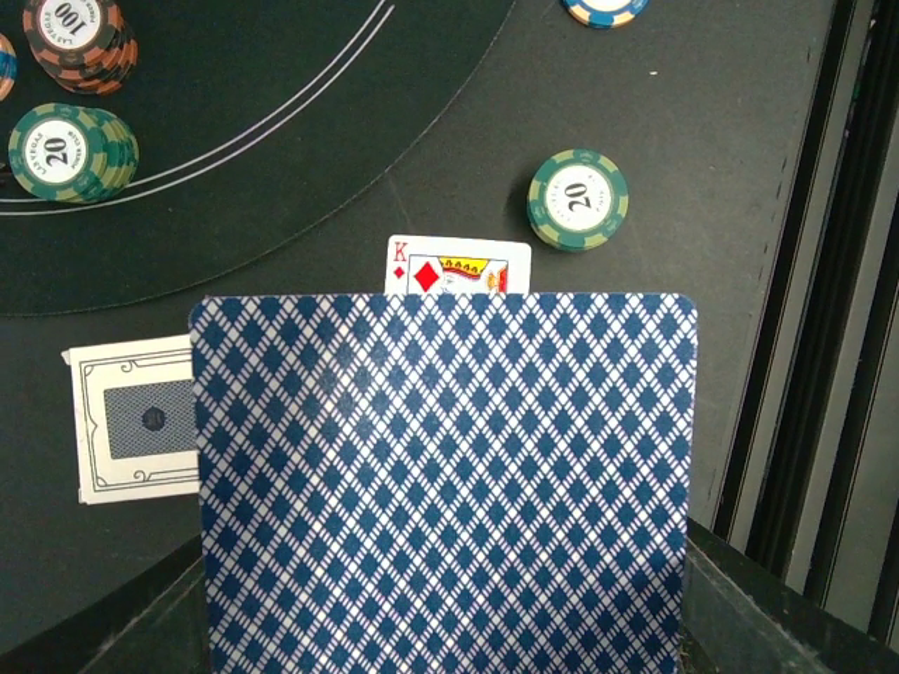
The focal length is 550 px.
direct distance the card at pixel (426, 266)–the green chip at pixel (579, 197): 6.9 centimetres
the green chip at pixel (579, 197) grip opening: 4.0 centimetres
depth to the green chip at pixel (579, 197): 22.1 centimetres
